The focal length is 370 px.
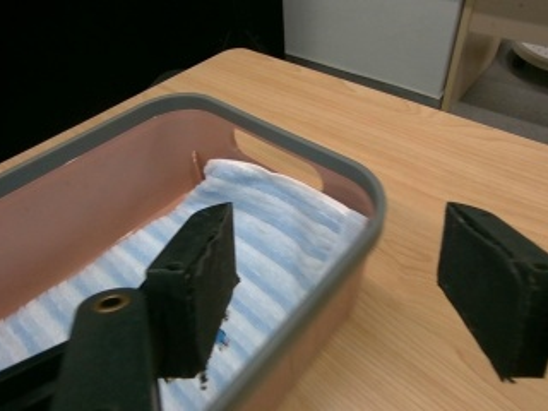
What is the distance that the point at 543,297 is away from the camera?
2.46 inches

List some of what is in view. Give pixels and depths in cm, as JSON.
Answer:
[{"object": "towel", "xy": [278, 232], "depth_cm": 24.2}]

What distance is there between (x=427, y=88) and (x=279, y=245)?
1.304m

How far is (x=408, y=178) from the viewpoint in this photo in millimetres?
315

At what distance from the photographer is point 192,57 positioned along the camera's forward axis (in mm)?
1524

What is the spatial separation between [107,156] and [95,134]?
0.018 meters

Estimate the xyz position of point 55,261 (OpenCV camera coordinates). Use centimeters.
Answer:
(-14.8, 3.8, 26.8)

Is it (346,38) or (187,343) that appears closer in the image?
(187,343)

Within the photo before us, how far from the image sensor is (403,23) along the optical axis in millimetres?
1229

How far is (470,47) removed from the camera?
1236 mm

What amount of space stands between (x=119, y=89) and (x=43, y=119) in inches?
10.71

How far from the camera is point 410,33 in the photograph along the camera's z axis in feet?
4.051

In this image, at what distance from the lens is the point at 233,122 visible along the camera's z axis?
260mm

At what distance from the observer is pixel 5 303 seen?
0.255 metres

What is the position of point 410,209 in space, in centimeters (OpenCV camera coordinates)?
(10.9, 0.3, 29.0)

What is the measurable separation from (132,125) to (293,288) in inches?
6.18

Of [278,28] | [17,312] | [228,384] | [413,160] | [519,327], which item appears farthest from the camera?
[278,28]

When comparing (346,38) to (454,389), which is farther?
(346,38)
